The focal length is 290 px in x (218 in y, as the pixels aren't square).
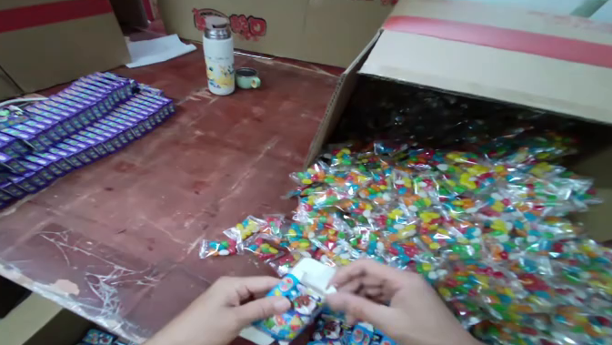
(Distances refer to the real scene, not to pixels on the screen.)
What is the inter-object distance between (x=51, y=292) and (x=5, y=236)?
0.506 feet

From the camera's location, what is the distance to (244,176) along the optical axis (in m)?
0.542

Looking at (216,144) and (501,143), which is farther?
(216,144)

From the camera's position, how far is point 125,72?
736 millimetres

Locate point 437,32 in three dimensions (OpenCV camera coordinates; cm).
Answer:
(15.7, -22.7, 38.9)

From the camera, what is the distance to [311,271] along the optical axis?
29.0cm

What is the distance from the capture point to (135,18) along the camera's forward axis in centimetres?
90.7

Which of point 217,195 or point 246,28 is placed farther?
point 246,28

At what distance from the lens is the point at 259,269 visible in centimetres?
41.6

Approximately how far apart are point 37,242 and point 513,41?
0.741m

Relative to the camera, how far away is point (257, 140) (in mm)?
634

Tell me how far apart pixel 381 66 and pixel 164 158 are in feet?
1.452

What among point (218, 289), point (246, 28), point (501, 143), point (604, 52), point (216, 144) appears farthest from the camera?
point (246, 28)

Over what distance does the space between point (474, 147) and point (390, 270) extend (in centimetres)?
35.2

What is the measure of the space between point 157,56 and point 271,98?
1.302 ft

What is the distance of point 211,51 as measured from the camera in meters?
0.624

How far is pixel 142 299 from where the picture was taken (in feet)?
1.151

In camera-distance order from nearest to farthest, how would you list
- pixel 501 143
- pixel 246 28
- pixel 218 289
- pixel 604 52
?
pixel 218 289 < pixel 604 52 < pixel 501 143 < pixel 246 28

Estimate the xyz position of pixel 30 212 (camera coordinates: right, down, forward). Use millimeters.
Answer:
(-457, 86, 414)

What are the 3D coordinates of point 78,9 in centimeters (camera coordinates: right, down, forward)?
(-50.6, -48.1, 60.1)

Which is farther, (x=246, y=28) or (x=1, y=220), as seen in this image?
(x=246, y=28)

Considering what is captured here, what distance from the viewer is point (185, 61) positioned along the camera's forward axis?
33.14 inches

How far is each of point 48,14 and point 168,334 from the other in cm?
84.7
